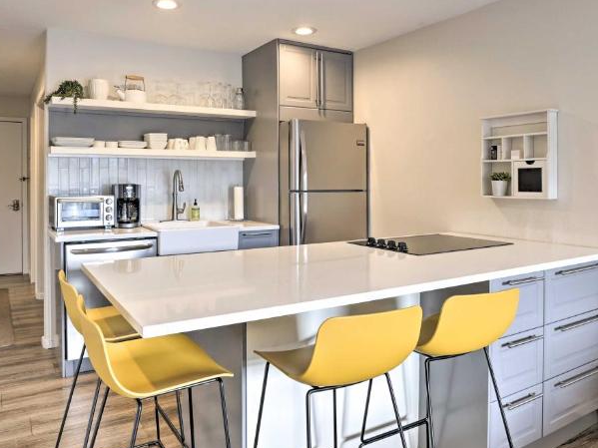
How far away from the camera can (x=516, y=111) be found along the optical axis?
3179mm

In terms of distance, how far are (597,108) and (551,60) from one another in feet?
1.27

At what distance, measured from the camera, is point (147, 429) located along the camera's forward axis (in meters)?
2.69

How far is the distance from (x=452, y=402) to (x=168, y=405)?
1526 millimetres

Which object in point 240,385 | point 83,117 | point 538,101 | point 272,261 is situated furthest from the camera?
point 83,117

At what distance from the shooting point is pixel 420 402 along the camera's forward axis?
251 cm

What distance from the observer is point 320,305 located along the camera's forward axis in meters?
1.67

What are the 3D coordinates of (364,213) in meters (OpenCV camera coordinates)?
(0.54, -0.10, 4.39)

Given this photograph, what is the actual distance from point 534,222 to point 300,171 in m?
1.69

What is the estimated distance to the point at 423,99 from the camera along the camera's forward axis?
12.3 ft

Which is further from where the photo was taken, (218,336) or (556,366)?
(556,366)

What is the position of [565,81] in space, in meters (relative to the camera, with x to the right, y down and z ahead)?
(1.46, -0.79, 2.91)

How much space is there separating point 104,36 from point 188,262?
7.85 feet

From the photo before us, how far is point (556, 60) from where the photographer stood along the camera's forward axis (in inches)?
116

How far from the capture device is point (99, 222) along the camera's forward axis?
376 cm

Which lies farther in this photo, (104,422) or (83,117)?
(83,117)

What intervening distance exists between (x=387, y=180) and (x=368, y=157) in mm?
296

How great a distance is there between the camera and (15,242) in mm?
6542

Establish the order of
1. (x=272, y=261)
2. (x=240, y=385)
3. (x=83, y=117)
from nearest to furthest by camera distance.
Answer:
(x=240, y=385)
(x=272, y=261)
(x=83, y=117)

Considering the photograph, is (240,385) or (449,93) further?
(449,93)

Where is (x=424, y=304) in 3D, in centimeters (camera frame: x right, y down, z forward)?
(55, 35, 239)

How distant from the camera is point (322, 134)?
13.6 ft

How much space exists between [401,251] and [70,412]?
6.49ft
